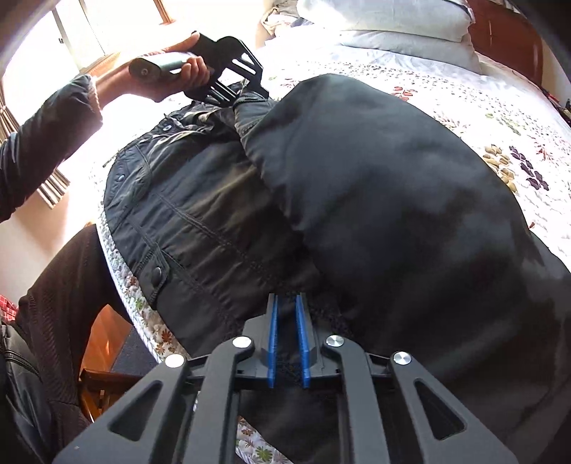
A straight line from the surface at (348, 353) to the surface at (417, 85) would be 560 millimetres long.
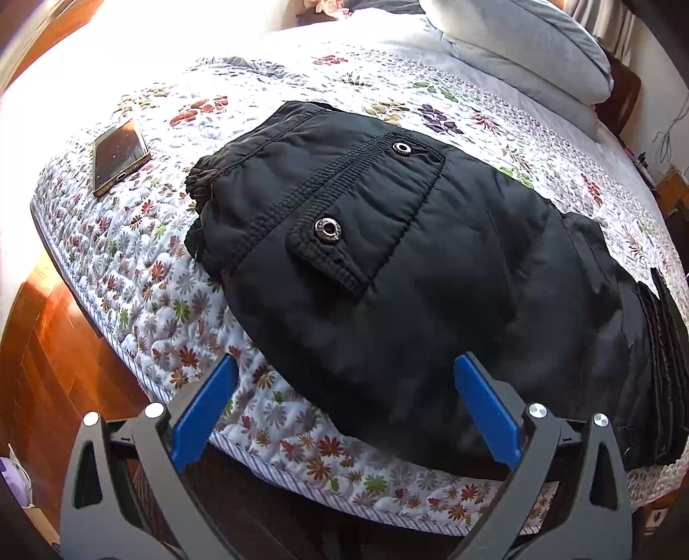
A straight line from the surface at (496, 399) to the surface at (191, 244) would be 169 millimetres long.
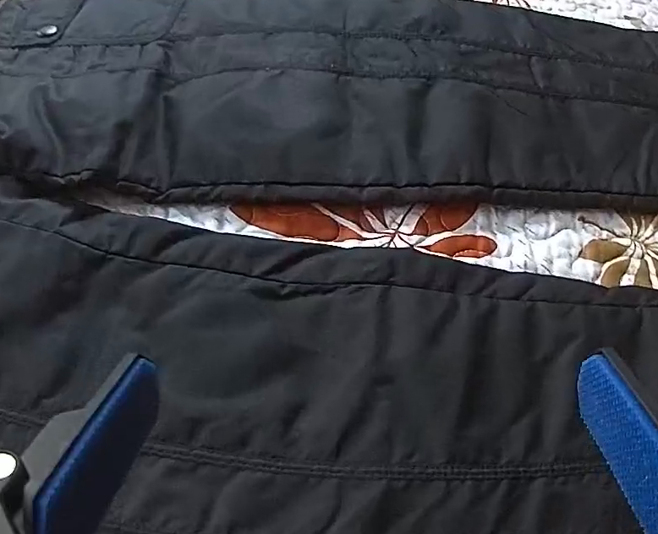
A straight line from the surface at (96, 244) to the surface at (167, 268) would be 43 millimetres long.
